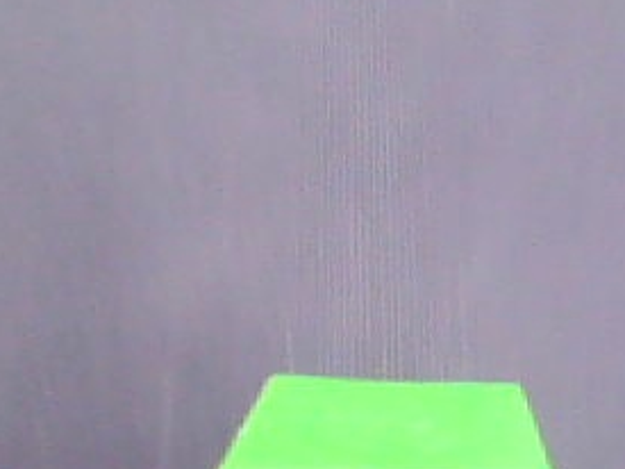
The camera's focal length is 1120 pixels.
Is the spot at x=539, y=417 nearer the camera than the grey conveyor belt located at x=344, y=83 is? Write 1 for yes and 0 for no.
1
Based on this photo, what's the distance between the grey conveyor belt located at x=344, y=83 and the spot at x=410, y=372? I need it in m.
0.104 m
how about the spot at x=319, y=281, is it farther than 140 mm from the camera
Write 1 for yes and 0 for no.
1
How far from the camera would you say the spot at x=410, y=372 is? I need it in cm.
31.9 cm
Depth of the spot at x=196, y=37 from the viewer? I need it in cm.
37.7 cm
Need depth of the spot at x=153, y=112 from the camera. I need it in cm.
36.1 cm
